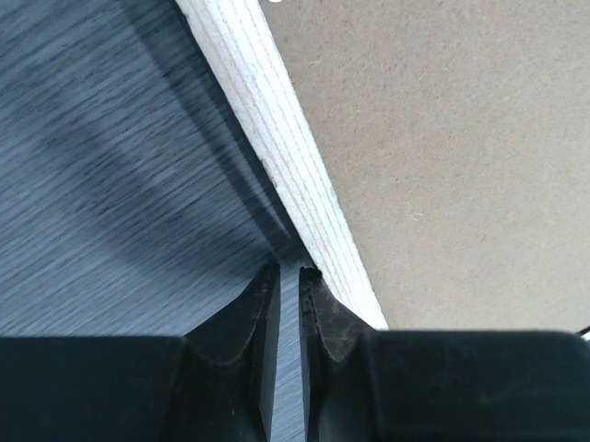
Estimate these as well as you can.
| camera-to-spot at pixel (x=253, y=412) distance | 6.9 centimetres |
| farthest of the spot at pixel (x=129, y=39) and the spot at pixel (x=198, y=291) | The spot at pixel (x=198, y=291) |
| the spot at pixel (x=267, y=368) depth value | 9.7 centimetres |
